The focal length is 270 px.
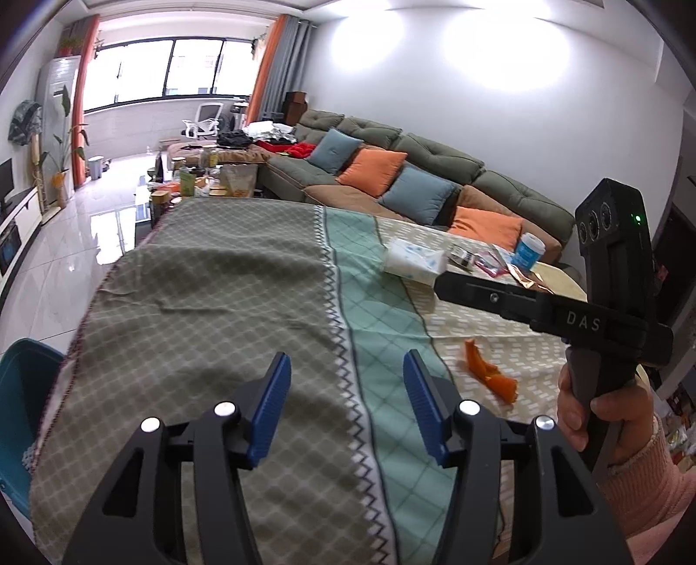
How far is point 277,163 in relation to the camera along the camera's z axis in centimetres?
195.7

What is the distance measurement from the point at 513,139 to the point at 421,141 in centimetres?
69.6

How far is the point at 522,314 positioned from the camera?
112 mm

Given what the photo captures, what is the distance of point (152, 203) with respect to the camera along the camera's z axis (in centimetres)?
77.0

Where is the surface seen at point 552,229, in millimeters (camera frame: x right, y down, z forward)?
(1142, -337, 1165)

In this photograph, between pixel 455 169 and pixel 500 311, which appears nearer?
pixel 500 311

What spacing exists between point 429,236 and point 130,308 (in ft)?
1.41

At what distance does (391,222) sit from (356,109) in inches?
102.24

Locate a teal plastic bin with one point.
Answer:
(20, 400)

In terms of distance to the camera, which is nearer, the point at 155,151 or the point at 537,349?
the point at 537,349

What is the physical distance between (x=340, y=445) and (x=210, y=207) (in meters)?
0.34

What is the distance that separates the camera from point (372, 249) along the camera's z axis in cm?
35.0

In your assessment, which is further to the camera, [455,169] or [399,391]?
[455,169]

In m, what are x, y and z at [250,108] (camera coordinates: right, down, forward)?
(-1.323, -2.420, 2.816)

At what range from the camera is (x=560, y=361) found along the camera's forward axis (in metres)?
0.26

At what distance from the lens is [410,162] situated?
68.48 inches

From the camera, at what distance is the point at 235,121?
3458mm

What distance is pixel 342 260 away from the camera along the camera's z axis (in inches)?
11.80
